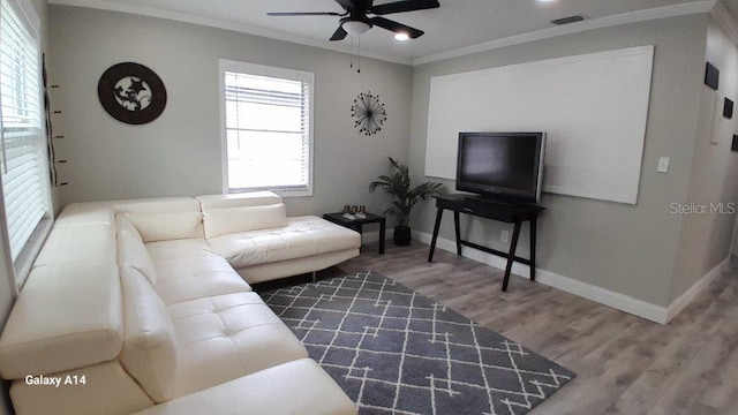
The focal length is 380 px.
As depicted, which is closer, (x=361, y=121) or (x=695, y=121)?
(x=695, y=121)

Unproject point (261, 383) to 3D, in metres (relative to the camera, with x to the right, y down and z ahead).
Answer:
(-0.40, 0.65, 1.39)

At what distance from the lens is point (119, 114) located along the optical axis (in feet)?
11.1

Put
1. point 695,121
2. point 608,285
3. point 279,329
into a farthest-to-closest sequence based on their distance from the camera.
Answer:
point 608,285
point 695,121
point 279,329

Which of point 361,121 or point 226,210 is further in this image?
point 361,121

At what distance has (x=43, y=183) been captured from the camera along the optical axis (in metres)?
2.49

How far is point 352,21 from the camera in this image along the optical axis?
8.63 feet

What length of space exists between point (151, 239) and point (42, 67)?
1.41 meters

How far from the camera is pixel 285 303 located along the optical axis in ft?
10.3

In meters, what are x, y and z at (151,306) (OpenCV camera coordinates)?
(-0.85, 0.38, 1.47)

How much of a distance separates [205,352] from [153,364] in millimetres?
407

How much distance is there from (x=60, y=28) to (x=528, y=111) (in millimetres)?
4217

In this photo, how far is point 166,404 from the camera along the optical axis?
4.22 ft

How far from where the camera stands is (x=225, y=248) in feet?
10.3

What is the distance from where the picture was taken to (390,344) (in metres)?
2.59

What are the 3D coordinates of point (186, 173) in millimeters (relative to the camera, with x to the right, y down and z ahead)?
(-1807, -336, 3740)

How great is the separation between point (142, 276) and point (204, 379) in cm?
65

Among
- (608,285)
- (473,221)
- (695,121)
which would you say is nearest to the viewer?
(695,121)

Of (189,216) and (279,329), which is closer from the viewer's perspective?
(279,329)

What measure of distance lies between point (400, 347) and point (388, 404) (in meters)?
0.58

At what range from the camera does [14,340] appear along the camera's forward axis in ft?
3.51

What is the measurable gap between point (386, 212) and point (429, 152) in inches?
39.1

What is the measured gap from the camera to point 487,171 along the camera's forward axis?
3.96 meters
